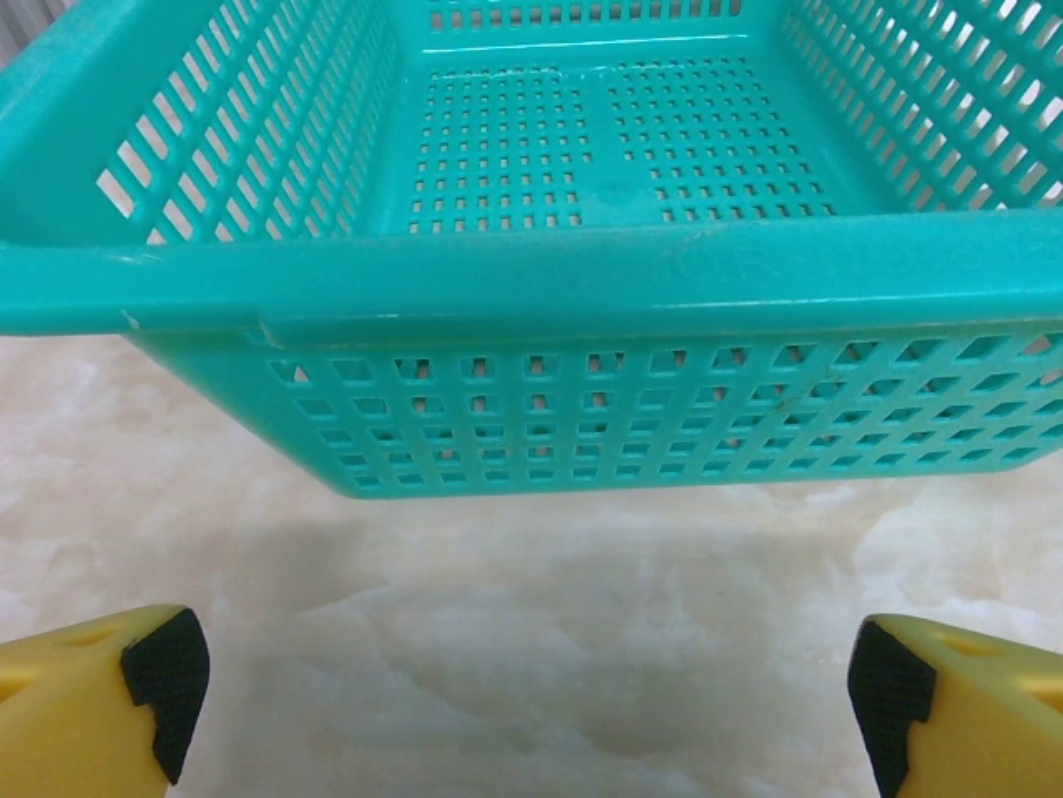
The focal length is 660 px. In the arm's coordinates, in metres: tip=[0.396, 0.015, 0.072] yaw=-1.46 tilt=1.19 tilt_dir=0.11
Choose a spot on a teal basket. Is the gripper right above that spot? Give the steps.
Teal basket: at (467, 245)
Spot straight below the gripper: (527, 754)
Offset right in the picture ≈ -0.007 m
Offset up in the picture ≈ 0.029 m
Picture right, in the arm's axes = (cos(yaw), sin(yaw)) = (cos(-1.46), sin(-1.46)) = (0.111, -0.994)
Picture up, in the arm's axes = (-sin(yaw), cos(yaw)) = (0.994, 0.111)
Move = offset right * picture right + offset up * picture up = -0.007 * (0.111, -0.994) + 0.029 * (0.994, 0.111) = (0.028, 0.010) m
New position = tip + move = (0.396, 0.015) + (0.028, 0.010) = (0.424, 0.025) m
Length of the move = sqrt(0.028^2 + 0.010^2) = 0.030 m
Lined up (within 0.02 m)? 0.030 >= 0.02, so no
